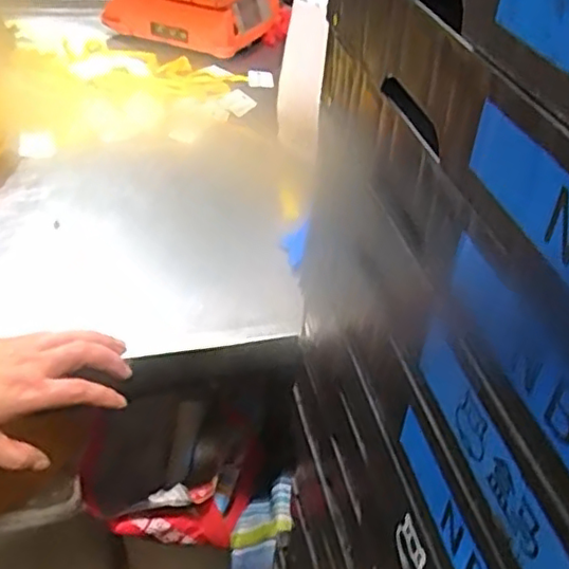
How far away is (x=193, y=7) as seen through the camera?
125.4 cm

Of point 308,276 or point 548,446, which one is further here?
point 308,276

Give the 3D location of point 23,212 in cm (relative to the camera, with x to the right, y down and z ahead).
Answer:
(-31.1, -8.8, 82.3)

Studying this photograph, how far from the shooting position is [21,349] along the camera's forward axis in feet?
1.814

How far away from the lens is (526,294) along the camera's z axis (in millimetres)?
151

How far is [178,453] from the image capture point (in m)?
0.944

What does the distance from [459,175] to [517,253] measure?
33 millimetres

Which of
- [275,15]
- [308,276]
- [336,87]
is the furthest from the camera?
[275,15]

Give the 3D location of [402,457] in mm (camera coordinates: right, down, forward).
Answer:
(44, 63, 245)

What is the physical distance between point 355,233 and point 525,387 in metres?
0.128

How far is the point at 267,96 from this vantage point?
3.863 ft

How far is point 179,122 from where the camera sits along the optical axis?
1.112 metres

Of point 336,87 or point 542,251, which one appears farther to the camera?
point 336,87

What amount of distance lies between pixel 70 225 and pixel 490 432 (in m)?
0.729

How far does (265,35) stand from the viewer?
1427mm

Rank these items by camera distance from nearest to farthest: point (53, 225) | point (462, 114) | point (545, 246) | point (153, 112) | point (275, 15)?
point (545, 246) → point (462, 114) → point (53, 225) → point (153, 112) → point (275, 15)

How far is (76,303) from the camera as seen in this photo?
73.6 centimetres

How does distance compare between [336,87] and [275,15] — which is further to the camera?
[275,15]

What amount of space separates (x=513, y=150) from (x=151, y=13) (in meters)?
1.305

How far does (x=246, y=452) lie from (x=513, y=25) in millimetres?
845

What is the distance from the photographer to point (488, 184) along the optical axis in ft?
0.520

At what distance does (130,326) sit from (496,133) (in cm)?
59.8

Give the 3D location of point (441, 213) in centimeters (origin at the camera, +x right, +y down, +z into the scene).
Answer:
(4.7, -2.1, 19.3)
